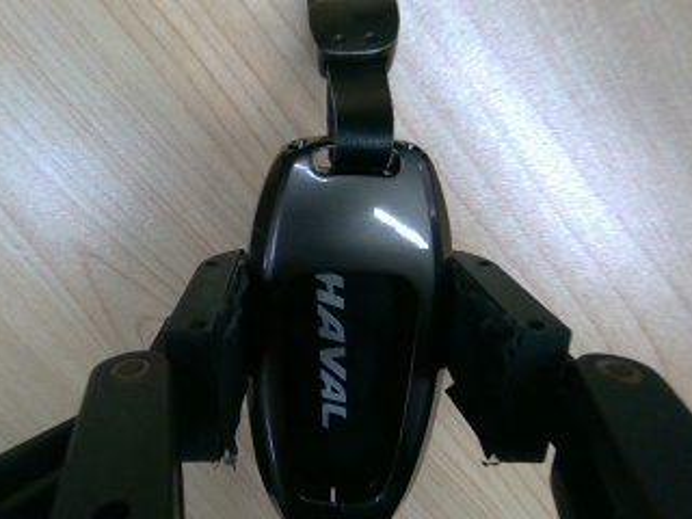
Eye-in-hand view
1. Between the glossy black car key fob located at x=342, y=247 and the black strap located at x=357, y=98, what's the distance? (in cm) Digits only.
2.5
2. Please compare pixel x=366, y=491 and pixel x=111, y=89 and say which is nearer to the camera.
pixel x=366, y=491
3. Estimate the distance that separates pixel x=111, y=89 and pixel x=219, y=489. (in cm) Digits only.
14.1
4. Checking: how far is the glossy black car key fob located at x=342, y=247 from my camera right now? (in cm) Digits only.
8.2
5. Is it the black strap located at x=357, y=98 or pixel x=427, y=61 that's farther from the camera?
pixel x=427, y=61
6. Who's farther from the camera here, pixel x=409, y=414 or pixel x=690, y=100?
pixel x=690, y=100
